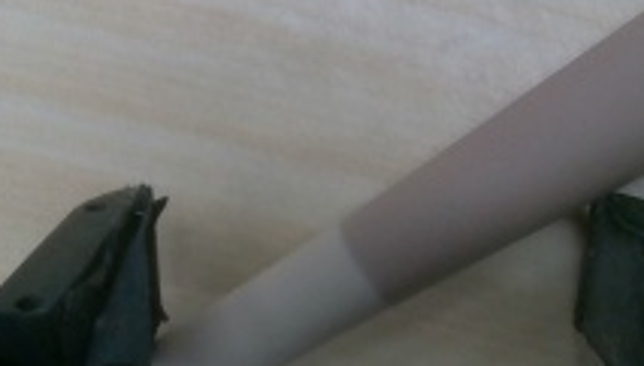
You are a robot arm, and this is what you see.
Depth of the pale wood-grain table at (43, 16) from the viewer in inches? 4.9
is the ladle at (636, 80) closer than 2 inches to the camera No.
Say the depth of the spot at (418, 358). Measure in inches. 4.6
Now find how far the spot at (418, 358) is from the spot at (95, 258). Measure in inches. 2.5
between the spot at (213, 279) and the spot at (95, 258) which is further from camera spot at (213, 279)
Judging from the image, how far is the ladle at (636, 80) from the pale wood-grain table at (43, 16) in inches? 4.1
Depth to the spot at (621, 207), please. Measure in inches. 3.4
